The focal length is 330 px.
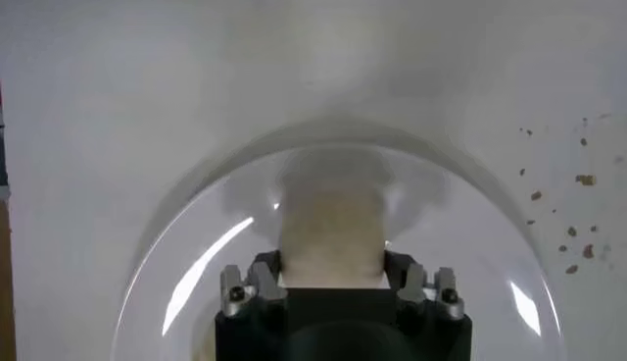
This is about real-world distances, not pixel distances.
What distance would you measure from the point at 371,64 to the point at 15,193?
288 millimetres

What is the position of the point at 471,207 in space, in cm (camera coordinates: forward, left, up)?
(23.4, -11.2, -1.7)

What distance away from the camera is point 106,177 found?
0.803 ft

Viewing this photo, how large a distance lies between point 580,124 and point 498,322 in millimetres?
168

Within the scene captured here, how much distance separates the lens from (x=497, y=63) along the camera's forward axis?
252 mm

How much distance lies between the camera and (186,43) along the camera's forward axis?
24.6 centimetres

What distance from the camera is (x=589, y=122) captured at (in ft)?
0.84

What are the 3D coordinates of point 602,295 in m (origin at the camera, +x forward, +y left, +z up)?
(0.256, -0.226, -0.088)

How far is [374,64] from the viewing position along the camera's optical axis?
25.0cm

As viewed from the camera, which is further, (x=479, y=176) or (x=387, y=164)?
(x=479, y=176)

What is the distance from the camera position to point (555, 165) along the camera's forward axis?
0.834 ft

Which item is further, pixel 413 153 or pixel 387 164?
pixel 413 153

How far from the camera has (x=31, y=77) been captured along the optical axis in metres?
0.24

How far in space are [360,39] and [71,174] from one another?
0.24 m

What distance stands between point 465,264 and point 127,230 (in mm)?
257

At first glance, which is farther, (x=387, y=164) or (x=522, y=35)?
(x=522, y=35)

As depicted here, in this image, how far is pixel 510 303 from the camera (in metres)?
0.24

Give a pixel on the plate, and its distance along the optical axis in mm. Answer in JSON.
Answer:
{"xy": [186, 274], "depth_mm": 228}
